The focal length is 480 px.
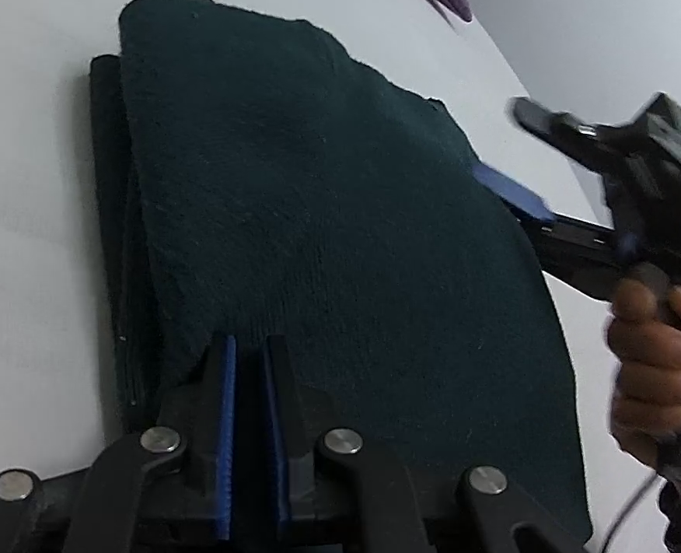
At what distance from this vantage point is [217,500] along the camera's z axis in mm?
69

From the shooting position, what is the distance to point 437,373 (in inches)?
6.40

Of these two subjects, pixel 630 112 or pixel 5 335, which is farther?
pixel 630 112

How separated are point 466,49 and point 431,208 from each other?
0.66 meters

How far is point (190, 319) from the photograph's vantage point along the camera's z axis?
11.1 cm

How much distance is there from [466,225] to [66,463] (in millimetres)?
169

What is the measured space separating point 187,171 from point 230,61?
0.05 m

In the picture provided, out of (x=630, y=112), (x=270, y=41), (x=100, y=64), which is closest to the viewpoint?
(x=100, y=64)

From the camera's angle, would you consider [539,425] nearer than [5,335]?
No

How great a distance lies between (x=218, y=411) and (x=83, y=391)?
0.117 ft

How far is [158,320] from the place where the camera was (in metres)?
0.11

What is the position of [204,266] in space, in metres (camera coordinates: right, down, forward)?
(-0.035, -0.002, 0.119)

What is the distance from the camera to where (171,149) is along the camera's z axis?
4.85 inches

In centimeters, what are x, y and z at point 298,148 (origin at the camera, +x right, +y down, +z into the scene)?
(-1.3, -4.3, 15.5)

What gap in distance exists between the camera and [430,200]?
0.19 metres

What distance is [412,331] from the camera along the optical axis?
16.1 cm

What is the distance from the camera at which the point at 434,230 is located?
0.601 feet

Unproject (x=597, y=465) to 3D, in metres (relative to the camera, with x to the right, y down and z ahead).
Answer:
(0.239, 0.171, 0.362)

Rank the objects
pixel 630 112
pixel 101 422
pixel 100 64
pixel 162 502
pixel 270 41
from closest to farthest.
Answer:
1. pixel 162 502
2. pixel 101 422
3. pixel 100 64
4. pixel 270 41
5. pixel 630 112

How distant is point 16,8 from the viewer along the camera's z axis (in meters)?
0.12

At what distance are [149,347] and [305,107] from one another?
103 mm

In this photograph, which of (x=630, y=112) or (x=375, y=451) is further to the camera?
(x=630, y=112)

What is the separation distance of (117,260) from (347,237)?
0.238 ft
